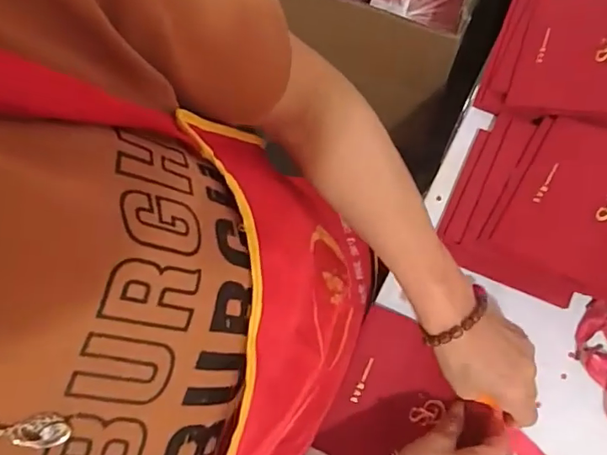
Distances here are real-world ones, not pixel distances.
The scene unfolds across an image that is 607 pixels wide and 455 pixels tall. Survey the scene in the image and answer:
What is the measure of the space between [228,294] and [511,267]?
1.051 ft

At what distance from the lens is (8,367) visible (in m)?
0.168

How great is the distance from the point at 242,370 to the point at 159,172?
0.286 feet

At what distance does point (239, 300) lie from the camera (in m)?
0.208

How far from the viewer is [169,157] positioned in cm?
20.7

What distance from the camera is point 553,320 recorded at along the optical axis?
1.436ft

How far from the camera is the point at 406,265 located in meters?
0.354

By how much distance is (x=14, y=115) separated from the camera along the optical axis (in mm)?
169

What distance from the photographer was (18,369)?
0.169m

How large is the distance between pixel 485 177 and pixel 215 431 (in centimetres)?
36.1

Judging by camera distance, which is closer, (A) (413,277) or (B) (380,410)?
(A) (413,277)

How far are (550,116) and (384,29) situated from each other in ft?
0.771

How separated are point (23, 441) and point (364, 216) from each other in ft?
0.769

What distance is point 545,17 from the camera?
47.8cm

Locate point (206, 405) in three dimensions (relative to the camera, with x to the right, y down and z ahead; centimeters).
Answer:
(-3.6, 7.0, 20.3)

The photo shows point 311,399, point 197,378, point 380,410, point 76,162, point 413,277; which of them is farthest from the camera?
point 380,410

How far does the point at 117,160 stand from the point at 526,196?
1.201 ft

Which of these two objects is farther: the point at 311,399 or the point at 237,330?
the point at 311,399

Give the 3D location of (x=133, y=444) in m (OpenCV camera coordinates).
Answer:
(-0.058, 0.077, 0.187)

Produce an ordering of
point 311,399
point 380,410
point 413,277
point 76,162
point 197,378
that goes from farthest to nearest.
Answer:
point 380,410
point 311,399
point 413,277
point 197,378
point 76,162

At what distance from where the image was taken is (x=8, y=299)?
16.4cm

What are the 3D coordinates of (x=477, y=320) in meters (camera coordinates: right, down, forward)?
(0.129, 0.068, 0.350)

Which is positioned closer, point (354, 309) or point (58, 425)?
point (58, 425)
